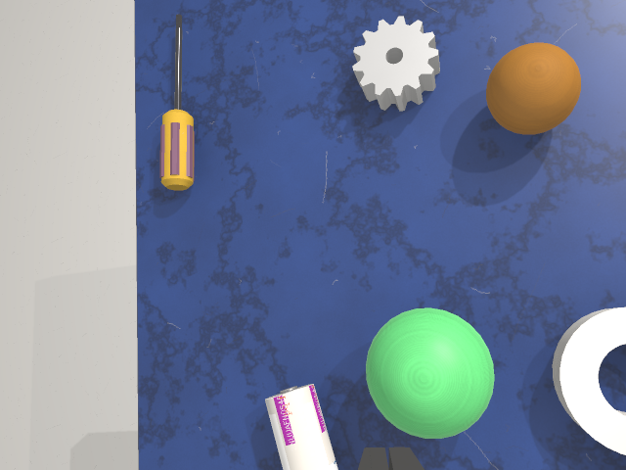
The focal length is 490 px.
Input: Based on this photo, what's the distance between the gear at <402, 74> and the ball at <429, 373>? Round it.
Output: 15 centimeters
Input: Kindly provide the distance between the screwdriver at <177, 133> and the battery at <300, 430>. Round it.
Output: 18 centimeters
Input: Quick one: depth of the gear at <402, 74>? Round it.
Output: 25 centimeters
Input: Compute the norm of the vector from point <168, 14> to point <122, 169>. Round it.
Output: 87 centimeters
Input: How much distance separates the camera from the screwdriver at <177, 133>? Round it.
Output: 29 centimeters
Input: For this image, determine the depth of the battery at <300, 430>. Round it.
Output: 23 centimeters
Input: Tell me the distance from the viewpoint to point <64, 229>. Round it.
Output: 115 centimeters
Input: Point <0, 96> is how far from point <502, 69>? Round it.
Output: 141 centimeters
